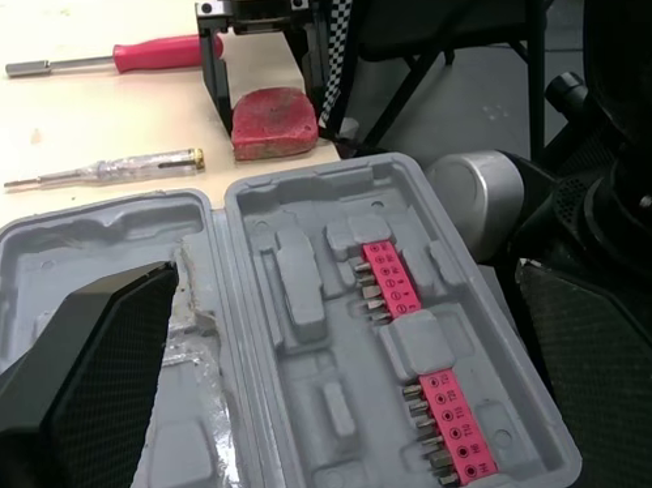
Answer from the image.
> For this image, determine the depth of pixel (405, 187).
12.3 inches.
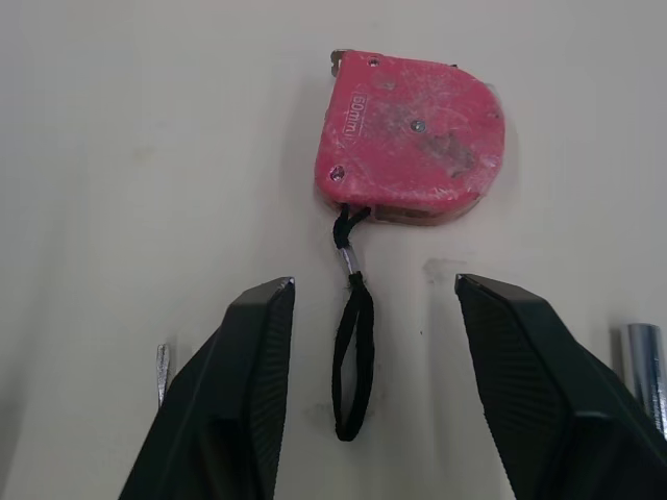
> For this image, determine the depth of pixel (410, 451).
4.4 inches.
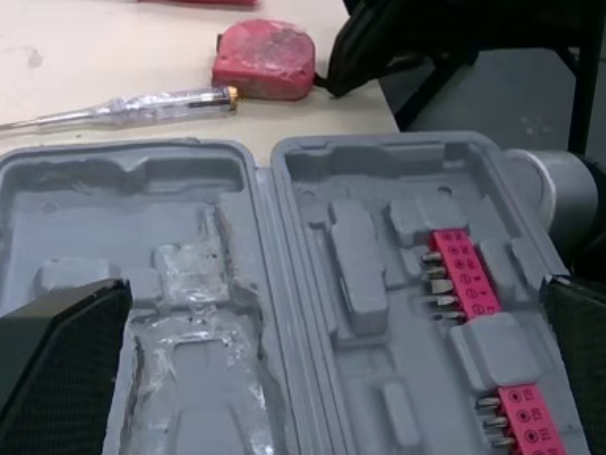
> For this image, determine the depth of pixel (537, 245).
11.3 inches.
